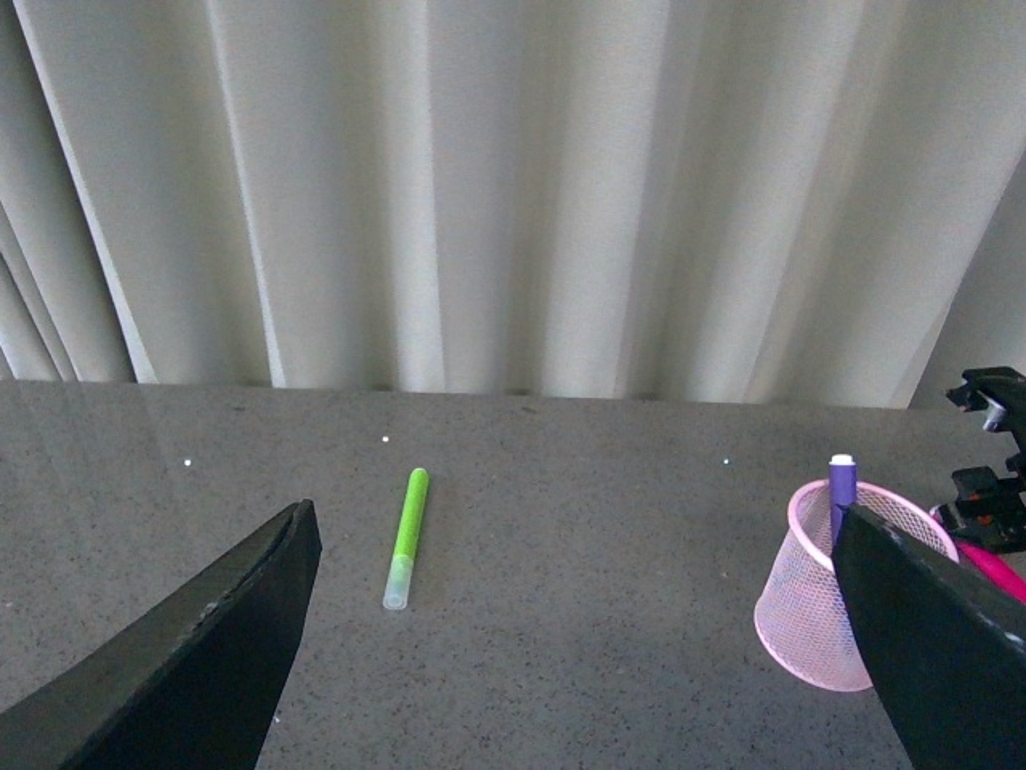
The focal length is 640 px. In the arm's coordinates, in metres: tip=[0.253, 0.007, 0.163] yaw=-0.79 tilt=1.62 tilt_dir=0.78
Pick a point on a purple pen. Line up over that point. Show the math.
Purple pen: pixel (842, 464)
Spot straight below the gripper: below the image
Error right in the image ≈ 0.198 m
Error up in the image ≈ 0.244 m
Image right, in the arm's axes = (cos(yaw), sin(yaw)) = (cos(-0.79), sin(-0.79)) = (0.704, -0.710)
Image up, in the arm's axes = (-sin(yaw), cos(yaw)) = (0.710, 0.704)
Move = error right · image right + error up · image up = 0.198 · (0.704, -0.710) + 0.244 · (0.710, 0.704) = (0.313, 0.031) m
Goal = tip + move = (0.253, 0.007) + (0.313, 0.031) = (0.566, 0.038) m
Distance to move = √(0.313² + 0.031²) = 0.315 m
Lined up already (within 0.02 m)? 0.315 ≥ 0.02, so no
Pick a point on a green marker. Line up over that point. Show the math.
Green marker: pixel (396, 589)
Spot straight below the gripper: below the image
Error right in the image ≈ -0.077 m
Error up in the image ≈ 0.243 m
Image right, in the arm's axes = (cos(yaw), sin(yaw)) = (cos(-0.79), sin(-0.79)) = (0.704, -0.710)
Image up, in the arm's axes = (-sin(yaw), cos(yaw)) = (0.710, 0.704)
Move = error right · image right + error up · image up = -0.077 · (0.704, -0.710) + 0.243 · (0.710, 0.704) = (0.118, 0.226) m
Goal = tip + move = (0.253, 0.007) + (0.118, 0.226) = (0.371, 0.233) m
Distance to move = √(0.118² + 0.226²) = 0.255 m
Lined up already (within 0.02 m)? 0.255 ≥ 0.02, so no
